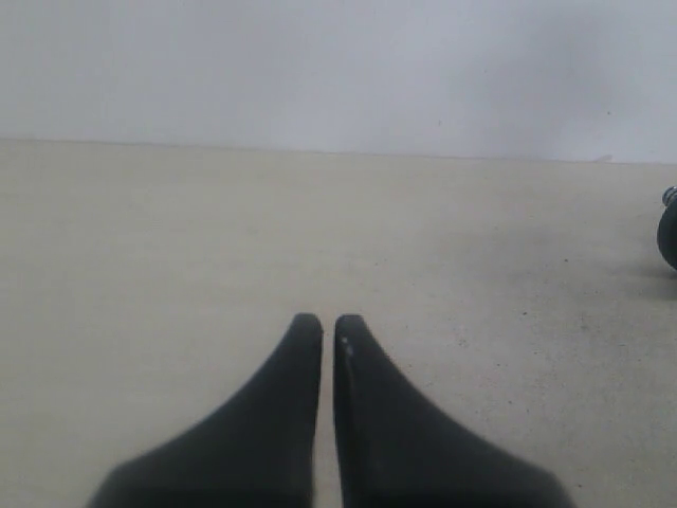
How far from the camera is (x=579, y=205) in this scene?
595mm

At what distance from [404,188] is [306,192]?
0.116 meters

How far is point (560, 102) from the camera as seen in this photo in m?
0.647

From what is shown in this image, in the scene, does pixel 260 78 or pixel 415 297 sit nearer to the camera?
pixel 415 297

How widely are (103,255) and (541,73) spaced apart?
522mm

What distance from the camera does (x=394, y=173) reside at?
643mm

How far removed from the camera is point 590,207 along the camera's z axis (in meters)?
0.591

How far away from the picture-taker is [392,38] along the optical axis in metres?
0.592

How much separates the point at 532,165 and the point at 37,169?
1.987ft

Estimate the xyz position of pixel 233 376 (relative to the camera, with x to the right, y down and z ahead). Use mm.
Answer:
(-70, 99, 356)

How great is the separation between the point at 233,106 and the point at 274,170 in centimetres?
9.1

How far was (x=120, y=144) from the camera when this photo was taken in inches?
25.92

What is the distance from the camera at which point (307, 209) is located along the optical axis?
0.556 meters

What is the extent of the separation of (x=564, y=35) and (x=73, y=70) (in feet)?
1.840

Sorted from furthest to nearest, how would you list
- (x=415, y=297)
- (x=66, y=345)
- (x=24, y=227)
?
(x=24, y=227) > (x=415, y=297) > (x=66, y=345)

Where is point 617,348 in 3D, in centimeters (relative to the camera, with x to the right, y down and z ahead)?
(21.2, 8.9, 39.6)

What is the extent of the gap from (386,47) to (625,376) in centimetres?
41.2

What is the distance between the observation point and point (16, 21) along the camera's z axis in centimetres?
56.8

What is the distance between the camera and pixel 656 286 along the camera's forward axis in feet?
1.538

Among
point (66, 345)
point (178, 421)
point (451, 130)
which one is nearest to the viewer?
point (178, 421)

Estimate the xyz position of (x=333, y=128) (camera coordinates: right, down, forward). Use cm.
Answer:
(-0.3, -12.8, 65.2)

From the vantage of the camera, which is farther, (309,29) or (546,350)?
(309,29)

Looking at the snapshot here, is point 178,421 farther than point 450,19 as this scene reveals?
No
